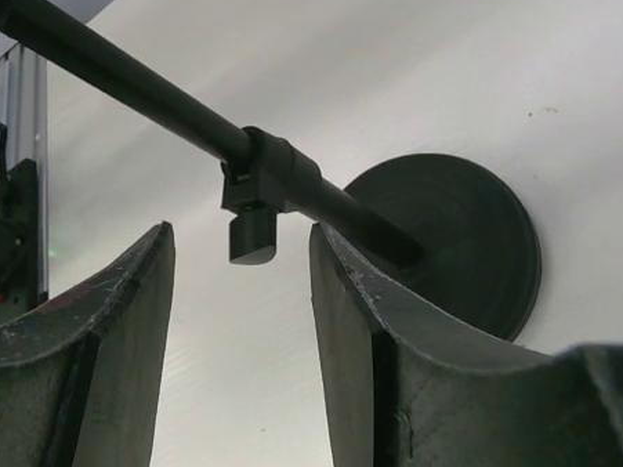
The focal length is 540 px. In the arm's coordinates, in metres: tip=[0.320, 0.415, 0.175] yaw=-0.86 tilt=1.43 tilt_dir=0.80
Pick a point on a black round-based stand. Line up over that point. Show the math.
Black round-based stand: pixel (480, 270)
Spot straight below the gripper: (256, 244)
Gap right in the picture: about 0.037 m
Gap up in the picture: about 0.025 m (measured in the arm's xy plane; from this camera angle, the point appears below the landing spot)
Picture right, in the arm's axes = (cos(yaw), sin(yaw)) = (cos(-0.86), sin(-0.86)) = (0.652, -0.758)
Picture up, in the arm's axes = (-sin(yaw), cos(yaw)) = (0.758, 0.652)
Move = gap right * picture right + gap up * picture up = 0.037 * (0.652, -0.758) + 0.025 * (0.758, 0.652) = (0.043, -0.012) m
Goal = tip + move = (0.320, 0.415) + (0.043, -0.012) = (0.363, 0.403) m
Length of the move = sqrt(0.043^2 + (-0.012)^2) = 0.045 m
Already lined up (within 0.02 m)? 0.045 >= 0.02, so no
